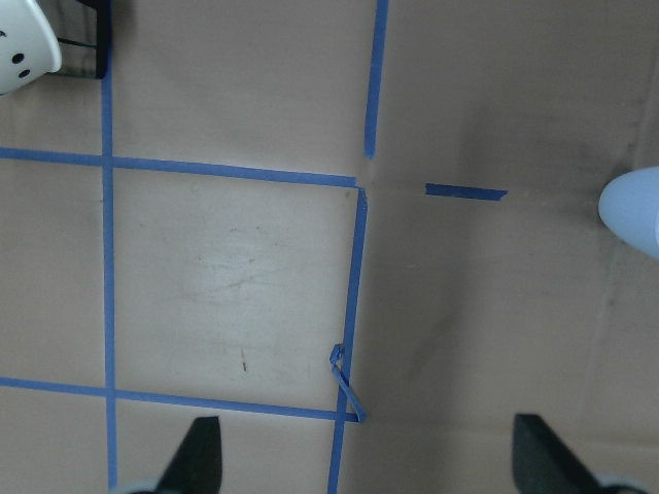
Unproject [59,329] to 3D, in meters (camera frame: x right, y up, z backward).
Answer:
(-0.276, -0.084, -0.478)

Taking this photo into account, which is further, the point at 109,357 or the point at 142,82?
the point at 109,357

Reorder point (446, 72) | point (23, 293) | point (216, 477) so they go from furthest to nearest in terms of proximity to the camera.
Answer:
point (23, 293) → point (446, 72) → point (216, 477)

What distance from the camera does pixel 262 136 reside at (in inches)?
16.93

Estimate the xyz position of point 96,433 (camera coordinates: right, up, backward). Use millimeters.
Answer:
(-251, -198, -502)

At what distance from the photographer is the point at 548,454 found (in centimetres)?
12.2

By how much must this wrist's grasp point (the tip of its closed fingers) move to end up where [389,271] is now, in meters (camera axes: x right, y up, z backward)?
(0.041, 0.035, -0.291)

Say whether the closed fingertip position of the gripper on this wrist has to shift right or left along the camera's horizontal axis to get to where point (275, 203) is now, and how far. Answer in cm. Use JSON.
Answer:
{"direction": "left", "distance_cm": 6.6}

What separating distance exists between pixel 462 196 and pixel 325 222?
12.8 centimetres

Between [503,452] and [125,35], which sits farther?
[503,452]

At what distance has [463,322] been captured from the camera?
46.0cm

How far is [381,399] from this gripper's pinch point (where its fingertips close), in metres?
0.337

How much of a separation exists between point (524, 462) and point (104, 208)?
0.426m

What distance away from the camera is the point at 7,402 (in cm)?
49.8

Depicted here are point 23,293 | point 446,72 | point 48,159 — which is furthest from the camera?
point 23,293

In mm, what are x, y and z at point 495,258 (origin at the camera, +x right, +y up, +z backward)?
(151, -12, -445)

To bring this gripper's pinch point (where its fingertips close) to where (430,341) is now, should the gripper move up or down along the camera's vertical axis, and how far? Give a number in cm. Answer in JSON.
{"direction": "down", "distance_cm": 3.4}

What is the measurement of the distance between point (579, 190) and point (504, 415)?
0.758ft

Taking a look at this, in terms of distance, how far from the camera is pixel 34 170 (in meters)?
0.445

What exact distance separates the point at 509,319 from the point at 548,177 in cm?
13.8

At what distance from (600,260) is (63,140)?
50.9 cm

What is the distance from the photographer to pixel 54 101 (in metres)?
0.430

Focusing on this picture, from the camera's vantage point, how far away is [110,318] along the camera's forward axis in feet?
1.554

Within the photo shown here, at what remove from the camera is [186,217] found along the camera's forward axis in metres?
0.449

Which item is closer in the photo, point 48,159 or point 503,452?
point 48,159

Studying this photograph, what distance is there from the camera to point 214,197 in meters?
0.443

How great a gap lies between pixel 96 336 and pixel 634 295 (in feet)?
1.721
